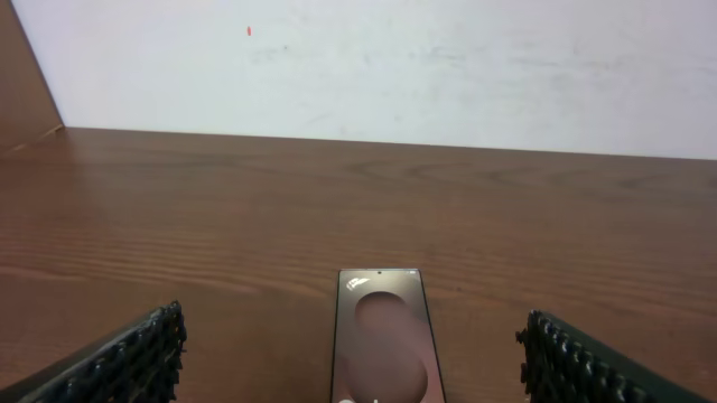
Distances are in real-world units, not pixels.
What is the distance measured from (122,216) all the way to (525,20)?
0.580 m

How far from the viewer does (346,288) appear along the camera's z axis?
0.327 m

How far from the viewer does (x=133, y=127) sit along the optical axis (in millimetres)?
621

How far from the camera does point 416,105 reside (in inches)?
22.72

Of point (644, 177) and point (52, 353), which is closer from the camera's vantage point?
point (52, 353)

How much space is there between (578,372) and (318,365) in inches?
8.78

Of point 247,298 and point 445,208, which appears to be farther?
point 445,208

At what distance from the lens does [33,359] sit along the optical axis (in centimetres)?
26.0

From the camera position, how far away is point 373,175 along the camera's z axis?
516mm

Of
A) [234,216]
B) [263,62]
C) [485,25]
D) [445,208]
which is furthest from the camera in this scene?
[263,62]

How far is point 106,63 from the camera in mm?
568

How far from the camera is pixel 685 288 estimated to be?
0.345 meters

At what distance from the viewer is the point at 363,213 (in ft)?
1.426

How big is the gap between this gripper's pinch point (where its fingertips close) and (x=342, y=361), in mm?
193

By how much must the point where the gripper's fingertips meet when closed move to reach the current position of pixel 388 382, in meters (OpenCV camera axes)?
(0.020, 0.093, 0.160)

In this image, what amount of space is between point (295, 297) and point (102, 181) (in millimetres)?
341

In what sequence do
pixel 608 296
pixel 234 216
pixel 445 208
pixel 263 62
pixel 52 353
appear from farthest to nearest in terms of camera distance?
pixel 263 62
pixel 445 208
pixel 234 216
pixel 608 296
pixel 52 353

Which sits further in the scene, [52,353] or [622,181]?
[622,181]

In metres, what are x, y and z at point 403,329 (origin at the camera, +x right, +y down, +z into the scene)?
(0.034, 0.103, 0.293)

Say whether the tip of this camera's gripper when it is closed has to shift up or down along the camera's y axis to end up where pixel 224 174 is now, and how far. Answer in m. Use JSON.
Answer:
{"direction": "up", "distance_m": 0.073}

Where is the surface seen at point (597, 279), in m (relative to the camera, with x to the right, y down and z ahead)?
(0.231, 0.075, 0.352)

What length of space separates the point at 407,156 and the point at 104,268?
1.359 feet

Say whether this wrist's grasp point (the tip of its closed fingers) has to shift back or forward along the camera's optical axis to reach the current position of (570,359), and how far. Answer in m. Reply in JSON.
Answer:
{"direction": "back", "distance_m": 0.020}

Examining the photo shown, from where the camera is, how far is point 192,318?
29.6 cm

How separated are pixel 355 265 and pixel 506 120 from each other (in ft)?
1.254

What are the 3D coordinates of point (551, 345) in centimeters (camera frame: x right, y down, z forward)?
(4.3, 3.3, 8.2)

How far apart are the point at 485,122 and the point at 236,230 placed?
1.370 feet
